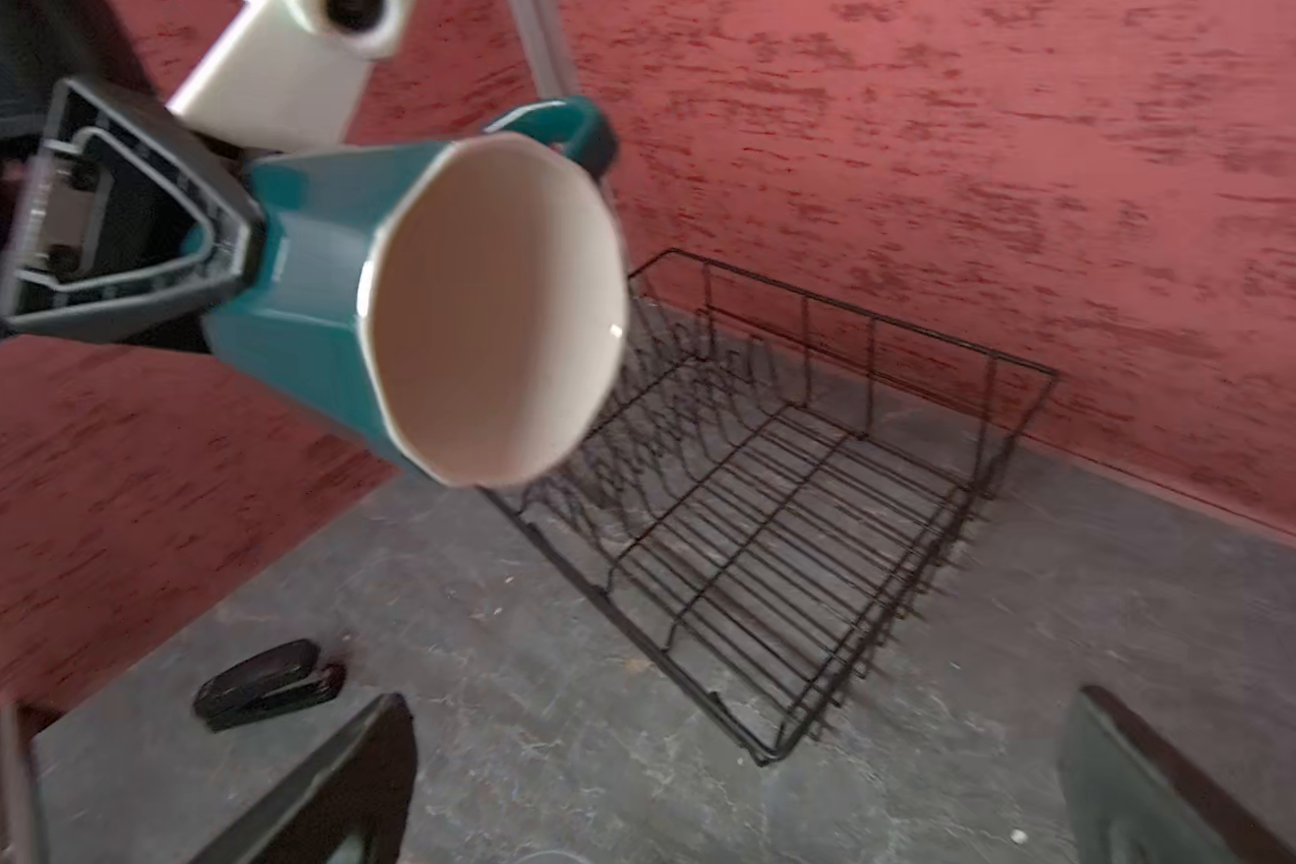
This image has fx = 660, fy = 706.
Input: If you measured the teal mug with a tape, what would you get along its longest side, in centimeters? Number only.
Output: 11.5
Input: From where the camera stands, is the teal mug or the dish rack closer?
Output: teal mug
